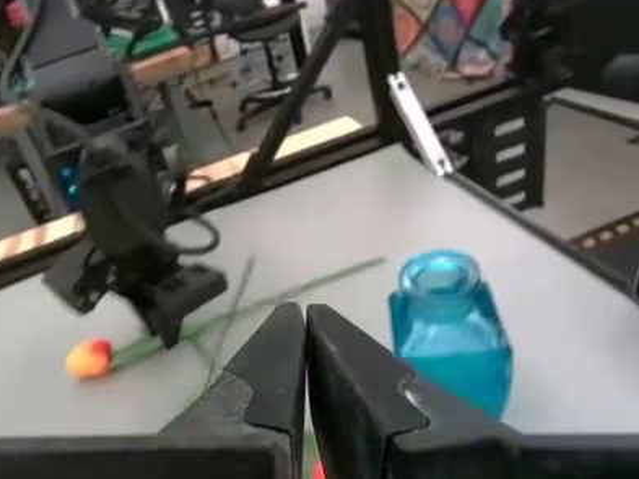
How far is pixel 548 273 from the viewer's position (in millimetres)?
495

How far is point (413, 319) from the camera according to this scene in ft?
1.09

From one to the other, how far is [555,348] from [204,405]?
0.41m

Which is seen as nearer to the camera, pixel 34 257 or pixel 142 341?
pixel 142 341

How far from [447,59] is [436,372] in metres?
3.65

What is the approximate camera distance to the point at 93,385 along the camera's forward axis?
0.48m

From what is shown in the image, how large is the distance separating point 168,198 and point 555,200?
2117mm

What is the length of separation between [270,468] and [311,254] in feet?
1.83

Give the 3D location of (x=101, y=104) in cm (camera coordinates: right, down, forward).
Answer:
(-16.6, -10.3, 38.3)

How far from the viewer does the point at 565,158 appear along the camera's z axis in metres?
2.48

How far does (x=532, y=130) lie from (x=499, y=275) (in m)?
0.42

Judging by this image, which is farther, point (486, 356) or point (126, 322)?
point (126, 322)

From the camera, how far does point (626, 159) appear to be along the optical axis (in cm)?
235.5

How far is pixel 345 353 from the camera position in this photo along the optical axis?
8.2 cm

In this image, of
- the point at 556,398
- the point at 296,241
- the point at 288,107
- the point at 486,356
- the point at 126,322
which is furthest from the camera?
the point at 288,107

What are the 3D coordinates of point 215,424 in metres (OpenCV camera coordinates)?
(-0.012, 0.021, 0.059)

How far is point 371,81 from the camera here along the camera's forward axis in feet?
2.42

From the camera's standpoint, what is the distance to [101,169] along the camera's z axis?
1.110 feet

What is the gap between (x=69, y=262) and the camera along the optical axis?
420 millimetres

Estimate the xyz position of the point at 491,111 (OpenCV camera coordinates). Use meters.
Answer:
(0.248, -0.188, 0.804)

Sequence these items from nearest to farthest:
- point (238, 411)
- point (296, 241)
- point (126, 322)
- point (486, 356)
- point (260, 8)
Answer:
point (238, 411) < point (486, 356) < point (126, 322) < point (296, 241) < point (260, 8)

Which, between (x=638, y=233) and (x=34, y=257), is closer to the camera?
(x=34, y=257)

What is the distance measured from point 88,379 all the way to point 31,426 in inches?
2.52
